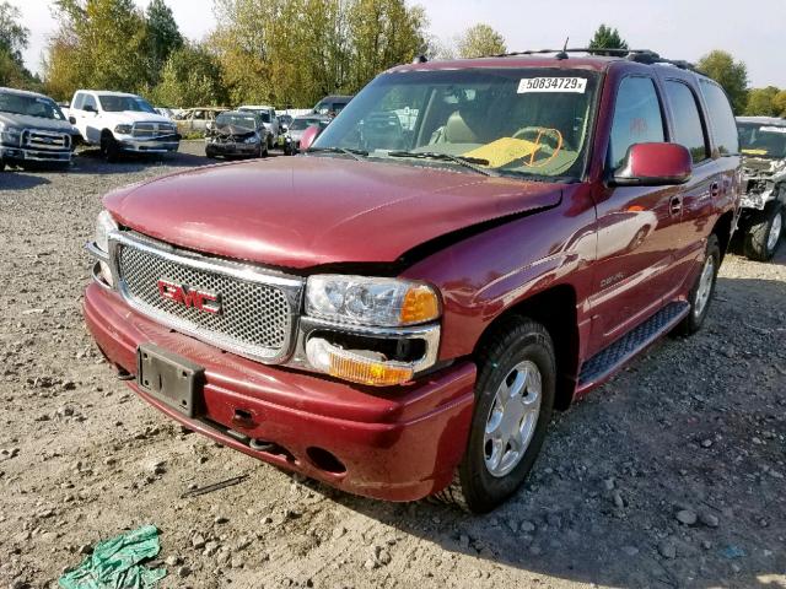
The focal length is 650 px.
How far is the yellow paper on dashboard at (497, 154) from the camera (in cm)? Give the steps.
Edges: (462, 155), (541, 146)
Physical span ≈ 39.4 cm
Span in the image = √((541 − 462)² + (155 − 146)²) = 80 px
Distance = focal length × physical span ÷ span in the image = 650 × 39.4 ÷ 80 = 320.1 cm
